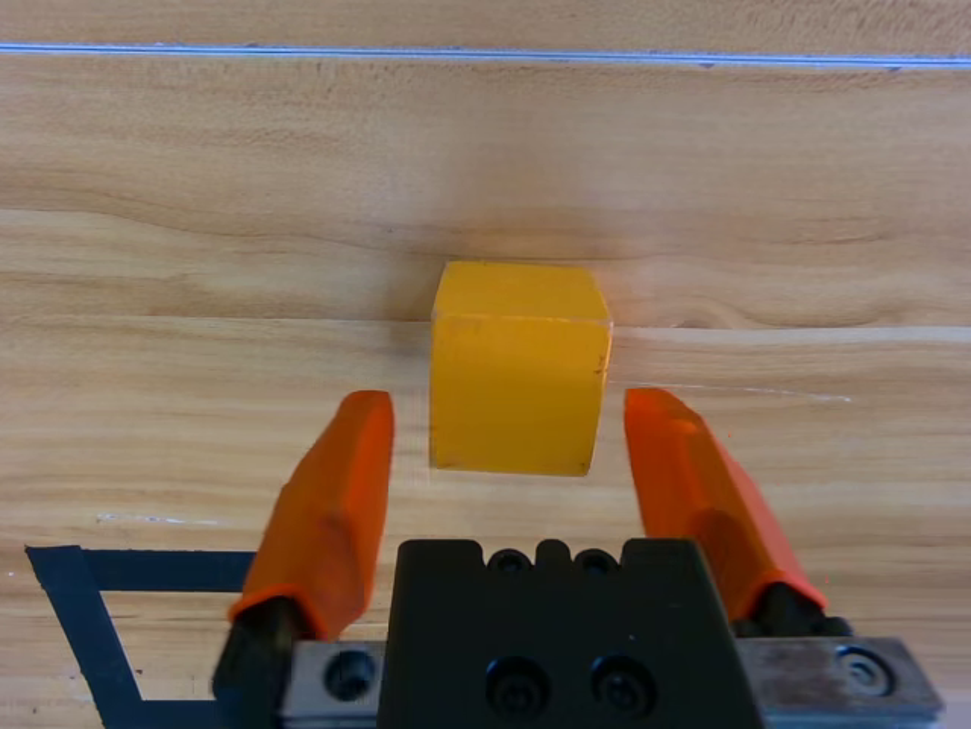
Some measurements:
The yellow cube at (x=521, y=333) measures 1.5 inches across.
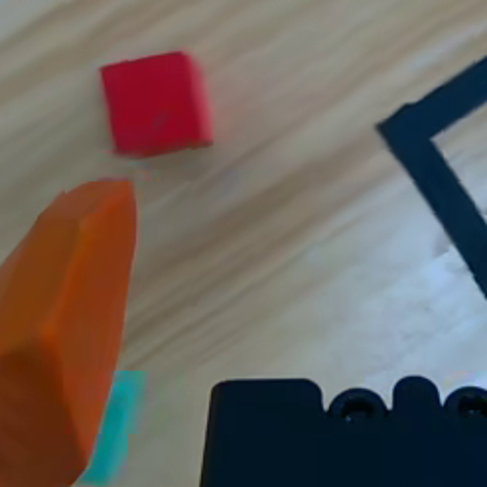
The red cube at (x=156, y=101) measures 1.7 inches across.
